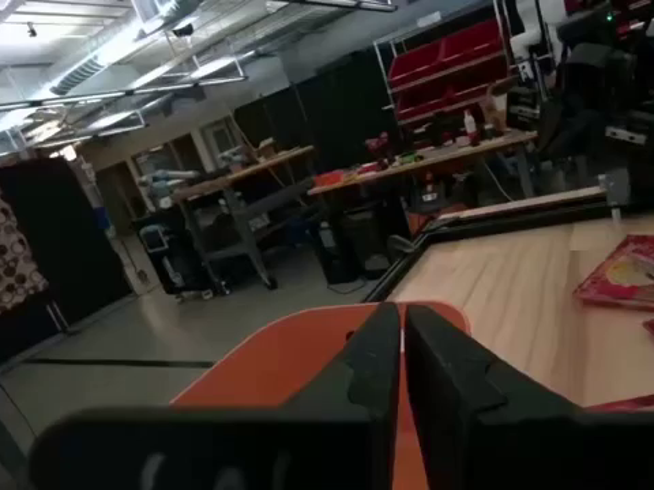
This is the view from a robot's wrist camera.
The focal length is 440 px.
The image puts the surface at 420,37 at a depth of 4.46 m.
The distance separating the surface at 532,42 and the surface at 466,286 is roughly 2.28 m.
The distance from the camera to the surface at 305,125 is 4.69 m.
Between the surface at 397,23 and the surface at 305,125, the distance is 1.44 m.
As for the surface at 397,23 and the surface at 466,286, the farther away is the surface at 397,23.
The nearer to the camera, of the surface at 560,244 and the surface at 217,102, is the surface at 560,244.
